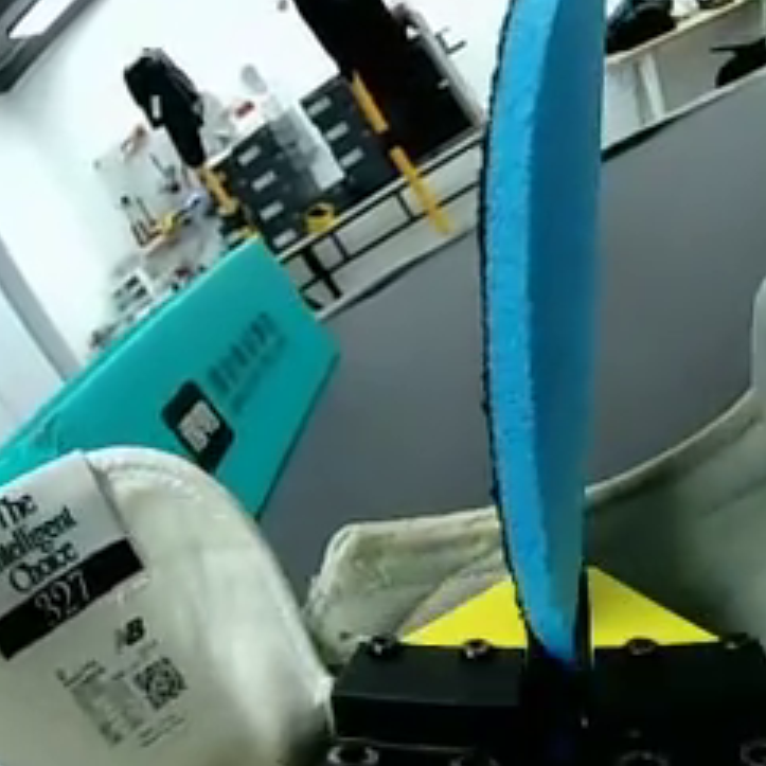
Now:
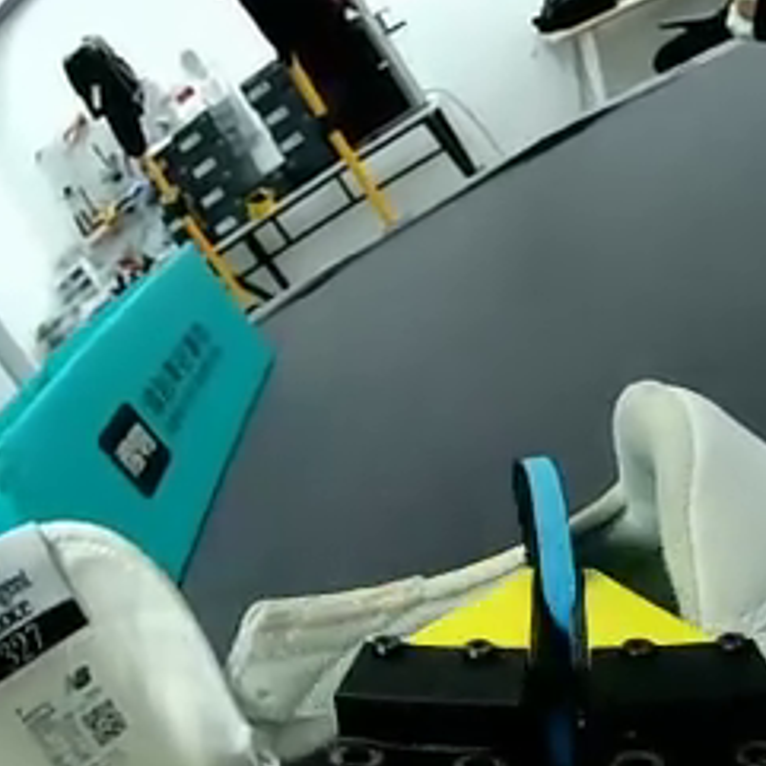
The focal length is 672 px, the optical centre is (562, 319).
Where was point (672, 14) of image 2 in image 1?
[728, 36]
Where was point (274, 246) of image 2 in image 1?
[332, 261]
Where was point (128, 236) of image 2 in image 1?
[185, 248]
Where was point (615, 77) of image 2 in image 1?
[674, 95]
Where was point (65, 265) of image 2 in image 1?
[120, 273]
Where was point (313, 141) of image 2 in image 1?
[373, 157]
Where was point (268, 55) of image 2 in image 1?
[329, 71]
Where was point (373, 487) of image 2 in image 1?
[446, 469]
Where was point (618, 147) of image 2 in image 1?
[689, 152]
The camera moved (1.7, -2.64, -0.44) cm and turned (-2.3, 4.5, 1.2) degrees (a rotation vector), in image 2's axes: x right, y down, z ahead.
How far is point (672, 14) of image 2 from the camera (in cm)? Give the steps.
In image 1: (728, 36)
Lens distortion: too large to triangulate
Estimated depth ≈ 272.7 cm
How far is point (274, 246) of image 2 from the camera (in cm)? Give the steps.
In image 1: (332, 261)
Lens distortion: too large to triangulate
Estimated depth ≈ 316.8 cm
